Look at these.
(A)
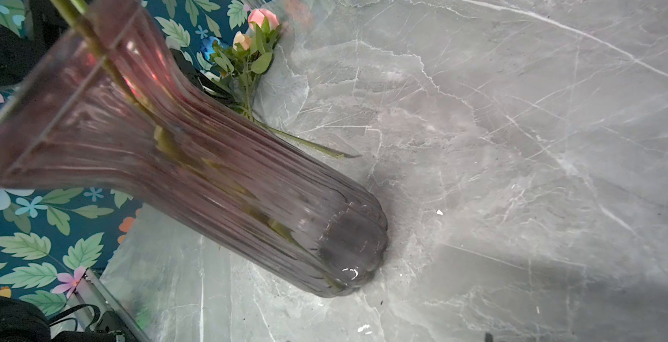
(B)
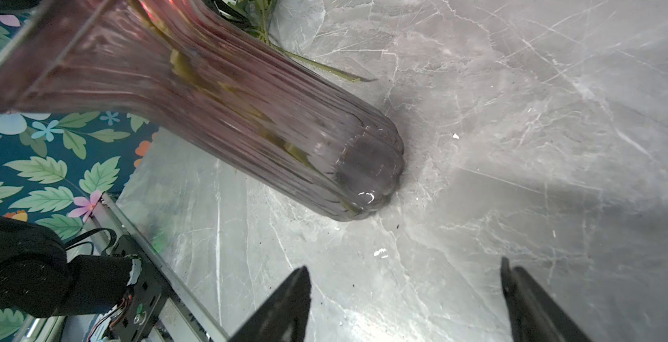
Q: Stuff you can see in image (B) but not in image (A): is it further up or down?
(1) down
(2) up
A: (1)
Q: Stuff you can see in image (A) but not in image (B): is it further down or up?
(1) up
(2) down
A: (1)
